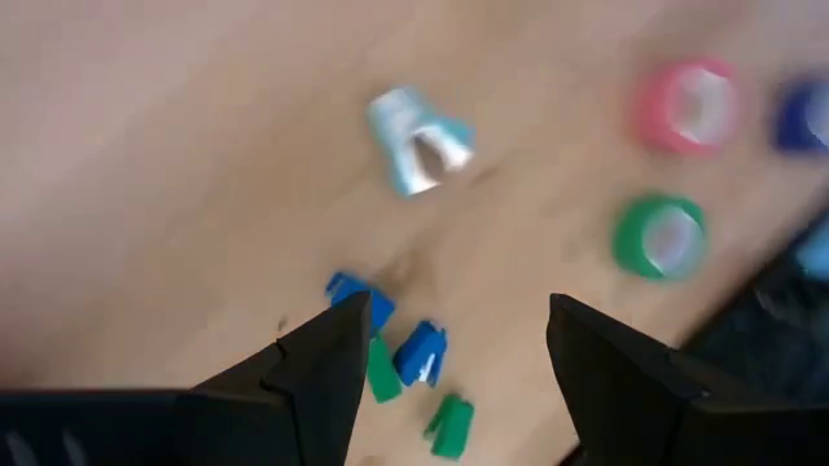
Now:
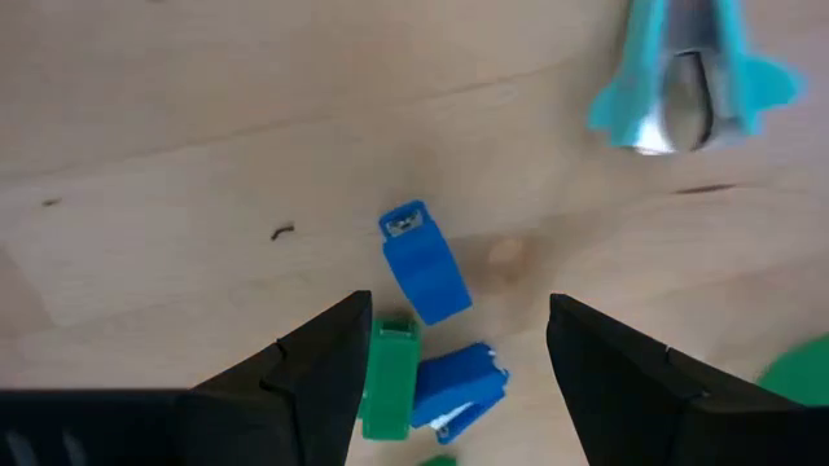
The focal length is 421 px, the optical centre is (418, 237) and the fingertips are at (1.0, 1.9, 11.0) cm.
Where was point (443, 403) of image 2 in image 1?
[417, 361]
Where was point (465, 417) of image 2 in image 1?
[436, 364]
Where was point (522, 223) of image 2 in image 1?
[401, 249]
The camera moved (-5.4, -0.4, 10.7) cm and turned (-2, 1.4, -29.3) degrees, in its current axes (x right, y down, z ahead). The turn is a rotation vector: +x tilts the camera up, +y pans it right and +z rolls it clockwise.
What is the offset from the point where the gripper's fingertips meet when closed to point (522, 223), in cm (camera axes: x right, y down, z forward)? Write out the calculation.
Same point in image 1: (401, 249)
Lens distortion: small
Without the rotation = (401, 249) rotated by (2, -1.4, 29.3) degrees = (391, 222)
Parallax in x = 391 - 522 = -131 px
Pixels from centre = 391 - 418 = -27 px
Depth = (focal length · move right - pixels from centre · move ahead) / parallax = (421 · (-5.4) - (-27) · 10.7) / (-131) = (-2273.4 - (-288.9)) / (-131) = -1984.5 / (-131) = 15.1 cm
Right of the camera = (x - centre x) · depth / focal length = (522 - 418) · 15.1 / 421 = 3.7 cm
Down from the camera = (y - centre y) · depth / focal length = (223 - 237) · 15.1 / 421 = -0.5 cm
From the fingertips = (right, down, depth) - fingertips = (3.7, -0.5, 15.1) - (1.0, 1.9, 11.0) = (2.7, -2.4, 4.1) cm
Would the fingertips close on that exact spot? no
